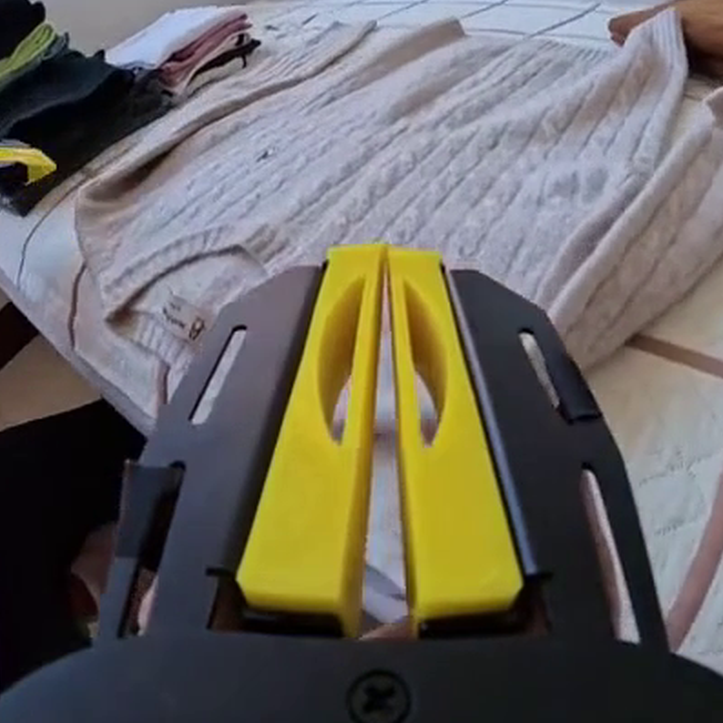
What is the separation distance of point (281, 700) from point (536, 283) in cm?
31.1

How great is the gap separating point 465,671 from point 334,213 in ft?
1.35

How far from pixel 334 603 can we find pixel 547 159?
0.47 m

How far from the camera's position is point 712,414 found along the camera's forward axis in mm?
248

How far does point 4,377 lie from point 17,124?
1270 millimetres

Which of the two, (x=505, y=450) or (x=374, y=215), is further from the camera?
(x=374, y=215)

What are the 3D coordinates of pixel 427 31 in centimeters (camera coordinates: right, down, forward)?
(9.8, -52.0, 70.5)

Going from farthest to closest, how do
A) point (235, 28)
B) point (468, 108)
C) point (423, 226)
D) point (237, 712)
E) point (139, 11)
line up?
point (139, 11) → point (235, 28) → point (468, 108) → point (423, 226) → point (237, 712)

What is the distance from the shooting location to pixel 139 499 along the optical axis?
0.07 metres

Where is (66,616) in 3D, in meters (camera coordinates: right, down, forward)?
(-0.320, 0.277, 0.470)

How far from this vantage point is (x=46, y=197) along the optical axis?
683 mm

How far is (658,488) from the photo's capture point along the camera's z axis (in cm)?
23.6

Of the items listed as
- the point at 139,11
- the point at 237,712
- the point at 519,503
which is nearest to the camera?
the point at 237,712

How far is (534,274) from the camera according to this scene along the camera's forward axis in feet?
1.10

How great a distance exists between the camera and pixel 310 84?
26.49 inches

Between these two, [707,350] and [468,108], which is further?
[468,108]

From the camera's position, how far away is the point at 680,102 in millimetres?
473

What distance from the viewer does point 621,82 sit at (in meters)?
0.49

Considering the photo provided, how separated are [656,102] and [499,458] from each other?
58.8cm

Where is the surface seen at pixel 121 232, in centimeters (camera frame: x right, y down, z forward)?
(-26.0, -13.4, 50.9)

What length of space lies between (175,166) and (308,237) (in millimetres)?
277

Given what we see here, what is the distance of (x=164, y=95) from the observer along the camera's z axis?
778mm
